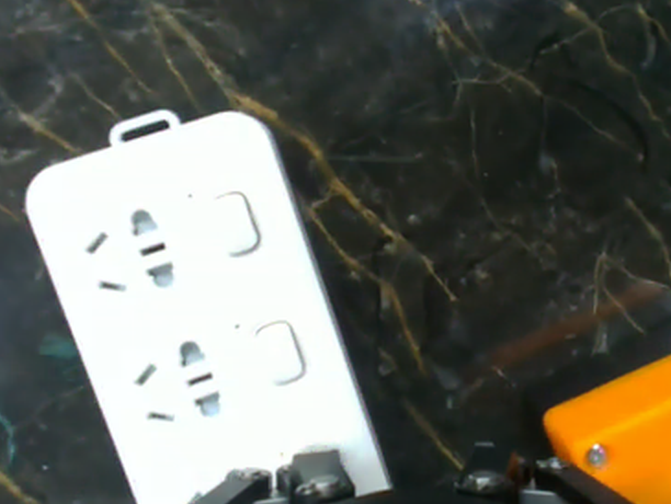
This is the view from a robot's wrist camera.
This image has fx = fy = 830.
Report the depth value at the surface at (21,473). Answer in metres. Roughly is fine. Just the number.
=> 0.29
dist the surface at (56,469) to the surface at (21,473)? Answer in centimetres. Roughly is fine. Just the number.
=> 1
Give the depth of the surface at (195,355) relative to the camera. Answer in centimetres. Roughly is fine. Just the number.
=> 26
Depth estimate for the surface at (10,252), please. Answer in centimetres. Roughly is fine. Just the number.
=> 28
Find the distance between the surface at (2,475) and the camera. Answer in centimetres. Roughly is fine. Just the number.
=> 29
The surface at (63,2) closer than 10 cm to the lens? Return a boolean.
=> False
